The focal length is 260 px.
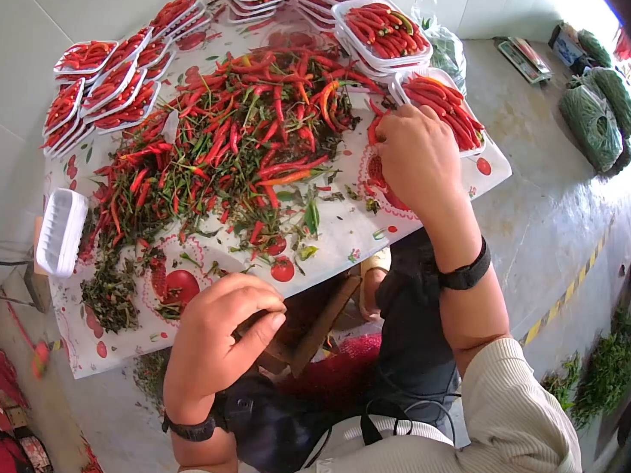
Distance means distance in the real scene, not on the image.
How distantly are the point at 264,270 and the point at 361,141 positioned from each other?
194 millimetres

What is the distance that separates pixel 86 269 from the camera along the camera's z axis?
0.918 ft

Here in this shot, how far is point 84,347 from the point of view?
0.253 metres

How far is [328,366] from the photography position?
0.502m

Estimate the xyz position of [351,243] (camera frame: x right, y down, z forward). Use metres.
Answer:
(0.039, 0.008, 0.284)

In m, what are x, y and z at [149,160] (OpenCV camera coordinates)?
(-0.211, -0.101, 0.281)

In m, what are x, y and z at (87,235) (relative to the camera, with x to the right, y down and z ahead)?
(-0.345, -0.005, 0.289)

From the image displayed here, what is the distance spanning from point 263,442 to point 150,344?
0.833 feet

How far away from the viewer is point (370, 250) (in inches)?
11.17

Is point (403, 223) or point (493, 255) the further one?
point (493, 255)

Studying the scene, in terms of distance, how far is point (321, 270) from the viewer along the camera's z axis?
0.278m

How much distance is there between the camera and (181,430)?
0.191m

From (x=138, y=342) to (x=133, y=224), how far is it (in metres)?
0.157

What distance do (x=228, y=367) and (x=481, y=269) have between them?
0.250 meters

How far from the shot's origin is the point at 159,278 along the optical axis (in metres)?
0.277

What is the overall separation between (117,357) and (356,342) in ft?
1.564

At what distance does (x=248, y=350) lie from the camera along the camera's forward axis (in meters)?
0.195

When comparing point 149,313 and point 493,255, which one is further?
point 493,255

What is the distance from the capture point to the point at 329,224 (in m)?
0.288

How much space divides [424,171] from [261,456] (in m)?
0.470
